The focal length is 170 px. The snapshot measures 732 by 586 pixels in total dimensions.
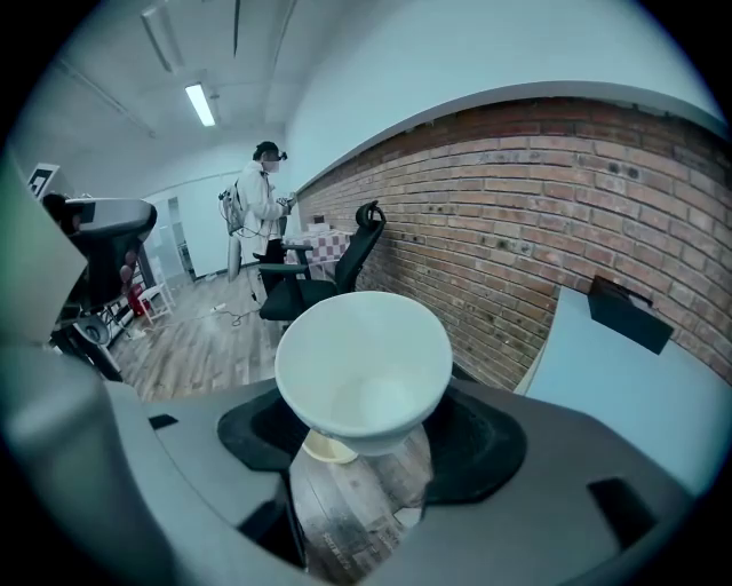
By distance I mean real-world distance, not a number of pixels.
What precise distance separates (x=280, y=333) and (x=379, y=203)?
1.397 meters

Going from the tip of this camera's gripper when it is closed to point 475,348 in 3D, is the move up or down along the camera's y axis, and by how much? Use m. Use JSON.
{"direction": "down", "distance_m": 0.267}

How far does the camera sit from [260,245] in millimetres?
1383

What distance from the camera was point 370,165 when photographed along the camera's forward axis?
1164mm

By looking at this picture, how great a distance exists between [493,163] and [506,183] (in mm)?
103

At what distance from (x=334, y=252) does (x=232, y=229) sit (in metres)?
0.983

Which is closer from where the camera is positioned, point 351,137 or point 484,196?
point 484,196

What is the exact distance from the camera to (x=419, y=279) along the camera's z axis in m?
1.079

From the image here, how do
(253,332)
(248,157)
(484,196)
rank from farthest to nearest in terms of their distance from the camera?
(248,157) → (253,332) → (484,196)

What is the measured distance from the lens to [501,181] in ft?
1.692

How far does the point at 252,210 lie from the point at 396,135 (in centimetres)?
126.7

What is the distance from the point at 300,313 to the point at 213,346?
3.980 feet

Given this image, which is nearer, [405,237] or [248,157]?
[405,237]

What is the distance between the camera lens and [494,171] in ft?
1.708

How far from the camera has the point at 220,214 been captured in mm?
2875

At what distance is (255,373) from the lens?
3.436ft

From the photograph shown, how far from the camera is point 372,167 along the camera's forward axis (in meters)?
1.155

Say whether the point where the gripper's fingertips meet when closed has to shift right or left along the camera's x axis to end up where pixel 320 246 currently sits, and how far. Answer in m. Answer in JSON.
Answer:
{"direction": "left", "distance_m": 0.412}

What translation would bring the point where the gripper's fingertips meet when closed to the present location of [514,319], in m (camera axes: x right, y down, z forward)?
(0.655, 0.079, 0.511)

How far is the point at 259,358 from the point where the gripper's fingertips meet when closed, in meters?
1.446

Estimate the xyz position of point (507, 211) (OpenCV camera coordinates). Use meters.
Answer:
(0.560, -0.313, 0.539)

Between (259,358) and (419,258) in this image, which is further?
(259,358)

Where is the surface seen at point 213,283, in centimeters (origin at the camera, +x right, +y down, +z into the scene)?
(-312.6, -13.4, 284.0)

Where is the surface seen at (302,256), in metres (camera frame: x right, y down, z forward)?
(-0.510, -0.262, 1.313)

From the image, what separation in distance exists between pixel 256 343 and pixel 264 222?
108.2 cm

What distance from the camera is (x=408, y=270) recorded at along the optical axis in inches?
45.01

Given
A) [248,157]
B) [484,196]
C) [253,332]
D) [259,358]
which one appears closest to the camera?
[484,196]
